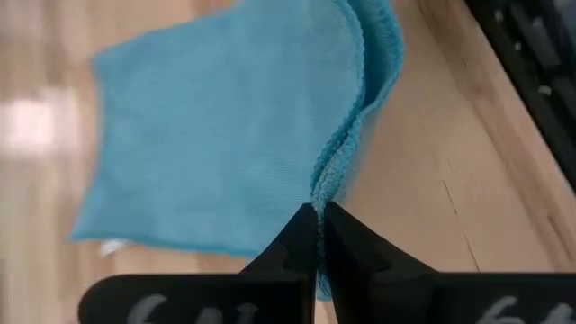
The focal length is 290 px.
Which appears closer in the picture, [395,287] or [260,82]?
[395,287]

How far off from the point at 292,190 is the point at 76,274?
0.751 ft

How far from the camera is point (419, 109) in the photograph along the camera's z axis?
17.7 cm

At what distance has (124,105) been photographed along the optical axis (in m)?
0.275

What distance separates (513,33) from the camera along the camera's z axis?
161 millimetres

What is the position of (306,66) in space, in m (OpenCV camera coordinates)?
(0.011, -0.070, 0.206)

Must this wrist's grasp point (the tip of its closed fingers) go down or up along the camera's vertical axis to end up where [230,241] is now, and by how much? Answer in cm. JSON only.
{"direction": "down", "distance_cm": 3.6}

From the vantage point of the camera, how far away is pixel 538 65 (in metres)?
0.154

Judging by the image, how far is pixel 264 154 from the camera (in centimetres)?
20.9

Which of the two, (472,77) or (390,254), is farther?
(472,77)

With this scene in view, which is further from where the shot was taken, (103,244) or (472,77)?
(103,244)

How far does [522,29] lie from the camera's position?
0.157 m

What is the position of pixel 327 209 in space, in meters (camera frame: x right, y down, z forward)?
(0.012, 0.015, 0.097)

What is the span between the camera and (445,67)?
0.176m

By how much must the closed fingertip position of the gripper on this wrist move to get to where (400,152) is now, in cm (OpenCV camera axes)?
(5.6, -2.7, 6.7)

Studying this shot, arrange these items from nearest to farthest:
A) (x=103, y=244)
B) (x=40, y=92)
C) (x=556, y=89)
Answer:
(x=556, y=89), (x=103, y=244), (x=40, y=92)

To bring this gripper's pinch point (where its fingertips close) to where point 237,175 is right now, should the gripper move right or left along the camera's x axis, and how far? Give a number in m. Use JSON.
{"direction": "left", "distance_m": 0.049}

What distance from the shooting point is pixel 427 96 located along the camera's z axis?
0.176 meters

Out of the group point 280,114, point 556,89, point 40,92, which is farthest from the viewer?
point 40,92

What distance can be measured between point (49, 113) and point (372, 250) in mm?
393

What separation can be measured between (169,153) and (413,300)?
0.778 feet

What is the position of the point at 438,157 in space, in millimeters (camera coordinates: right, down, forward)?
(86, -4, 168)

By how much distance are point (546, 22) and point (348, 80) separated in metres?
0.106

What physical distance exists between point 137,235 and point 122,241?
0.061 feet

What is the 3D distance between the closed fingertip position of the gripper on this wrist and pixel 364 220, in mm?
78

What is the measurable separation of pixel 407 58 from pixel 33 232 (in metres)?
0.388

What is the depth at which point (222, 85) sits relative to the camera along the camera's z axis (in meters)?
0.233
